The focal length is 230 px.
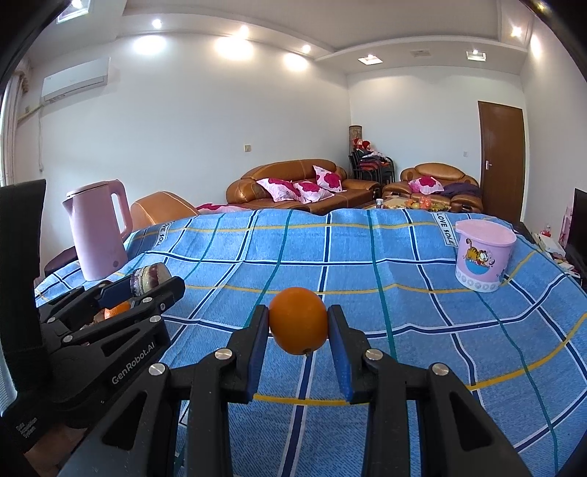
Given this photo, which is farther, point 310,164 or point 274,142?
point 310,164

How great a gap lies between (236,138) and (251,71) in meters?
1.066

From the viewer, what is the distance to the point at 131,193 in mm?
1770

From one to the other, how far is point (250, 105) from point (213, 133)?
678mm

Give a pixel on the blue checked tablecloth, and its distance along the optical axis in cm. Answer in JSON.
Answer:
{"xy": [367, 257], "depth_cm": 36.3}

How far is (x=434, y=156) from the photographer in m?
3.144

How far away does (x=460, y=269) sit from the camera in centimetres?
27.3

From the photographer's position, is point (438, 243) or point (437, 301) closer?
point (437, 301)

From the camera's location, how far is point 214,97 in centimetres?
209.3

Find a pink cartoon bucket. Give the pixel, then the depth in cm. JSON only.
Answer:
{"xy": [482, 257], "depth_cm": 22.8}

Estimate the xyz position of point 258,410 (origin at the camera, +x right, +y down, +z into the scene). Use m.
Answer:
(-0.031, 0.127, 0.148)

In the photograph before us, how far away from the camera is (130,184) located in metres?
1.741

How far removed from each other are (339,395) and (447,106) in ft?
14.619

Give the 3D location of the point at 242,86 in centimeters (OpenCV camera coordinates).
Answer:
(-69.7, -216.7, 228.1)

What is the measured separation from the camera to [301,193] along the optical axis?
8.217 ft

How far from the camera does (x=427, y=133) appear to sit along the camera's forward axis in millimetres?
3084

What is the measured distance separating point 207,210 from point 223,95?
1802 millimetres

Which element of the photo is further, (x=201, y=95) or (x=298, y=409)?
(x=201, y=95)

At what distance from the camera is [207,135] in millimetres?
2204
